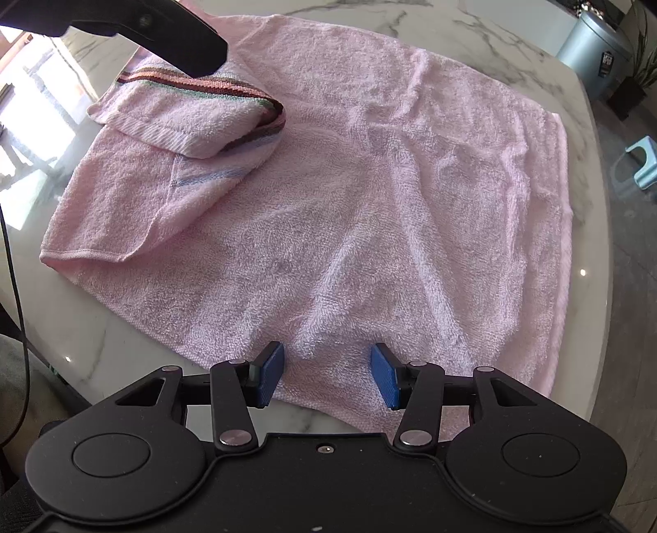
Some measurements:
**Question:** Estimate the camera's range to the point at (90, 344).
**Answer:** 5.4 inches

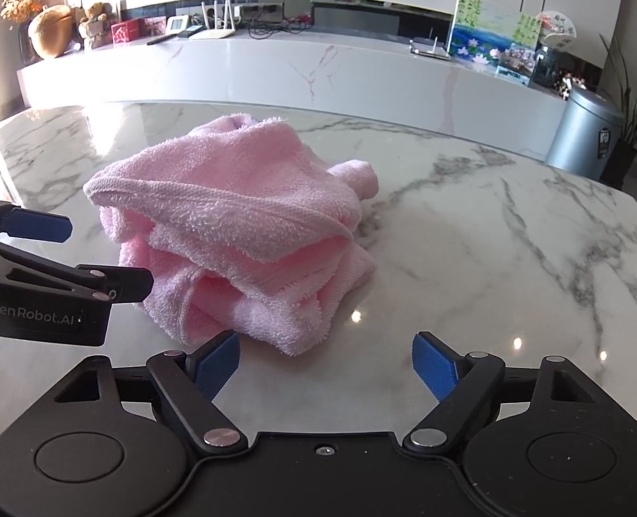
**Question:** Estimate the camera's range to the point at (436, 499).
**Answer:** 1.6 inches

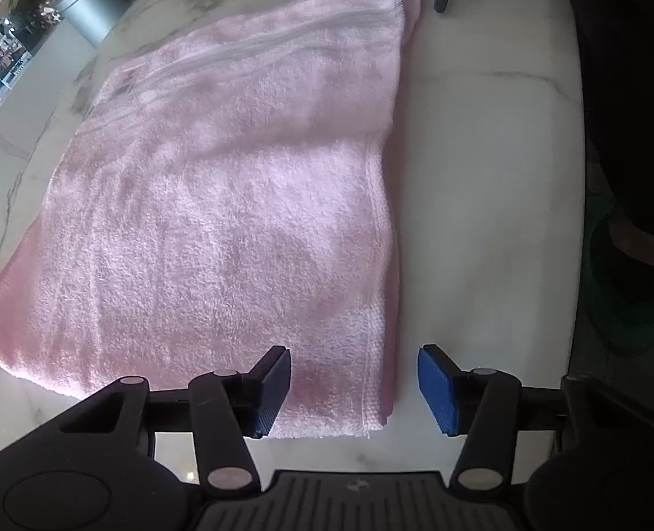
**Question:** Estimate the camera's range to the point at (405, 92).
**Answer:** 8.0 inches

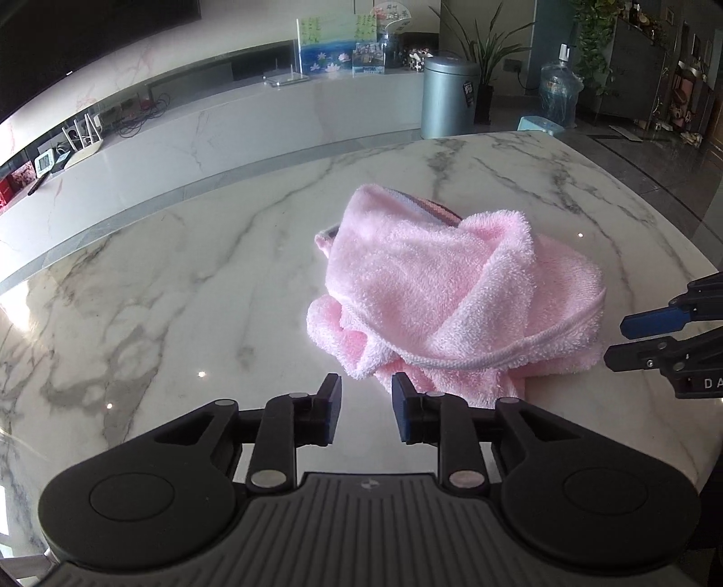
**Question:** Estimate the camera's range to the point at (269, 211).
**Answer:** 13.8 inches

